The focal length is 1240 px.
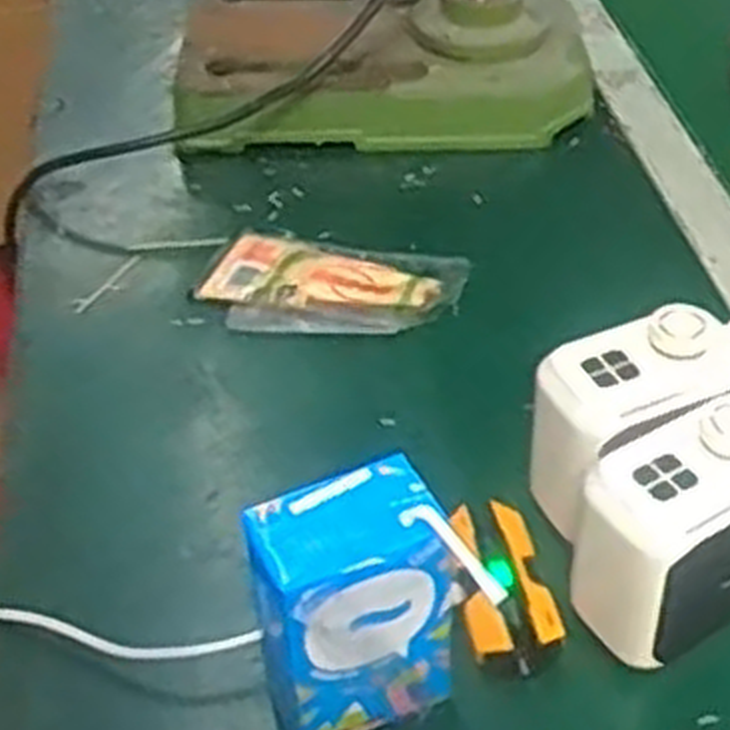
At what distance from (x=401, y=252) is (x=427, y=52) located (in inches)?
7.03

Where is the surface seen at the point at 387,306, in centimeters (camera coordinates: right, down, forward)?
(1.4, -3.4, 70.4)

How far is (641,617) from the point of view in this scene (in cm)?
48.1

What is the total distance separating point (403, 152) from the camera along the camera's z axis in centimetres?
83.6

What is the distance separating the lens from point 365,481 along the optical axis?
45.3 cm

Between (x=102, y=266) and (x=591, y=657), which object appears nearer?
(x=591, y=657)

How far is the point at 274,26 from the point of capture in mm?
892

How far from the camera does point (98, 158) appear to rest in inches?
31.94

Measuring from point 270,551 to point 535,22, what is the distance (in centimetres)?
55.1

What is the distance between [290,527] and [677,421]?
6.39 inches

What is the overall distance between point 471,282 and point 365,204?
0.122 m

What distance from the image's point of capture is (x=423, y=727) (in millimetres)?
497

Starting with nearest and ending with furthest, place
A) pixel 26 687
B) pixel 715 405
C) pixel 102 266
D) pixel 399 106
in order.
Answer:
pixel 715 405 < pixel 26 687 < pixel 102 266 < pixel 399 106

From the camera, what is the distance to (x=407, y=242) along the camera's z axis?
2.518ft

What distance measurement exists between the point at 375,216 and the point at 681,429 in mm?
346

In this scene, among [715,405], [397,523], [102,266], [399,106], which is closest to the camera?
[397,523]

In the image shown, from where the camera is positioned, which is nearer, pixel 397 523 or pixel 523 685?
pixel 397 523

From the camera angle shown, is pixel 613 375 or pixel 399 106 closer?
pixel 613 375

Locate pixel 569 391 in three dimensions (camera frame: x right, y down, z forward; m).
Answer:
(0.087, 0.011, 0.522)

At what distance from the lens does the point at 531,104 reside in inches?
33.66

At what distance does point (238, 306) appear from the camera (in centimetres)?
71.4

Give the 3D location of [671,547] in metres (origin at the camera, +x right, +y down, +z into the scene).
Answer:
(0.115, 0.068, 0.456)

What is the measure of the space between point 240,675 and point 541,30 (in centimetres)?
53.8
